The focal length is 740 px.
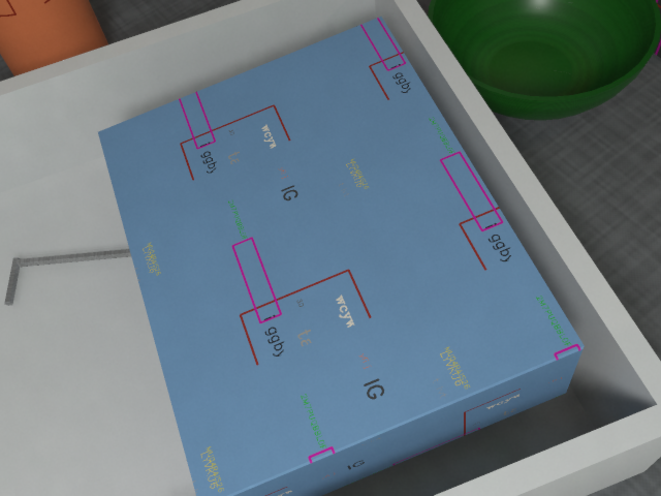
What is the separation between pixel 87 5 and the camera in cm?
46.4

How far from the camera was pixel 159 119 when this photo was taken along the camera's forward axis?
373 millimetres

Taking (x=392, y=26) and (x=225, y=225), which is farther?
(x=392, y=26)

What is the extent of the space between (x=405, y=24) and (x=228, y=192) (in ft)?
0.474

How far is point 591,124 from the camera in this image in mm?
448

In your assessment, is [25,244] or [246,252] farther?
[25,244]

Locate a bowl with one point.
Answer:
[548, 51]

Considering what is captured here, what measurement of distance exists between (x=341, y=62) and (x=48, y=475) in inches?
9.93

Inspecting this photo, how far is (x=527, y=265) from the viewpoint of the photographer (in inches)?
11.96

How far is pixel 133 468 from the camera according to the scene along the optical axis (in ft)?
1.181

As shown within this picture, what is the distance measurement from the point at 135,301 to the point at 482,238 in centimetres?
20.0

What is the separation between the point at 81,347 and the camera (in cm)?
39.6

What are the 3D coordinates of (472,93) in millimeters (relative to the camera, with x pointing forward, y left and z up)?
(370, -71, 77)

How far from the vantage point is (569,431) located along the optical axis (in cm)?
35.2

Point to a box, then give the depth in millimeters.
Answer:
[327, 273], 316 millimeters

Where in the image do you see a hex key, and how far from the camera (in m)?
(56,259), 0.422 m

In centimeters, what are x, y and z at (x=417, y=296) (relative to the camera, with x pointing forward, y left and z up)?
(30.4, -3.6, -2.0)

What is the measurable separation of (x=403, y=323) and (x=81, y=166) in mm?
260

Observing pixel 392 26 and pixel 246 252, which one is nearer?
pixel 246 252

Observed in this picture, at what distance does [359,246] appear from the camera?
0.320 m
